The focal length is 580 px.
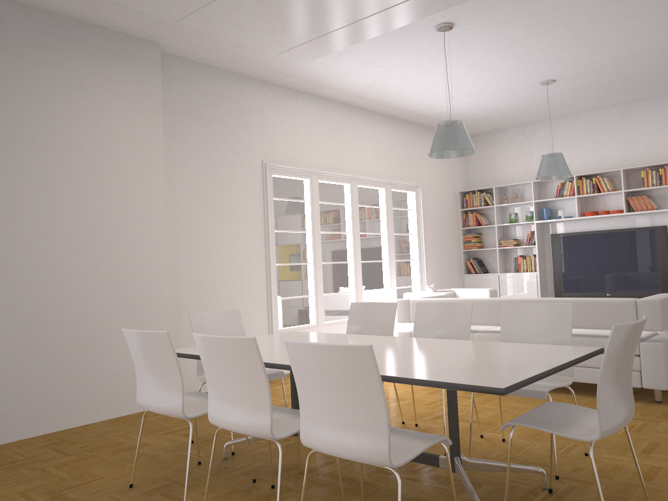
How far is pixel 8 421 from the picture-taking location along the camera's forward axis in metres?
4.44

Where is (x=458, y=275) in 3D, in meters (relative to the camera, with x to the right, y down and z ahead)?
(2.14, 0.64, 9.98)

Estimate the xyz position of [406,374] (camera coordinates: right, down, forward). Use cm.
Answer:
(33, 61, 262)

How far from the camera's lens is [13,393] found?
4.48 m

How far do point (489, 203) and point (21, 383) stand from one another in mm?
7567

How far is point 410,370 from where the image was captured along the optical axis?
2710mm

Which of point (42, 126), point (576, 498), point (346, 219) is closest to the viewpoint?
point (576, 498)

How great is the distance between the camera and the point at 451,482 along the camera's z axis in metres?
2.45

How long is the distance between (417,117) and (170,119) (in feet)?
14.1

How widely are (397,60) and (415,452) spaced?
16.5 feet

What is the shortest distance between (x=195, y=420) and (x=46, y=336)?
1798 millimetres

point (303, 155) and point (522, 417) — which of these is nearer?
point (522, 417)

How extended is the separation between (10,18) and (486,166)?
7.72 meters

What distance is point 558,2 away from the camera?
5.17 m

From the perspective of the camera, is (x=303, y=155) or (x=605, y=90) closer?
(x=303, y=155)

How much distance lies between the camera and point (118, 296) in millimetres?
5171

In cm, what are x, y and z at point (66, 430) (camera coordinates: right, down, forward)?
(-218, 157, 472)

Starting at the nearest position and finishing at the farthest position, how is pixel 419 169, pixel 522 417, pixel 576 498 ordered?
pixel 522 417 < pixel 576 498 < pixel 419 169

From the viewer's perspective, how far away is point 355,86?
7.29 m

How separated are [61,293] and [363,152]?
469 cm

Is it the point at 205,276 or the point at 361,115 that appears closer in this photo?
the point at 205,276

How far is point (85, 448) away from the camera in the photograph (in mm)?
4185

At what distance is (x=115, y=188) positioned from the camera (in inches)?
205
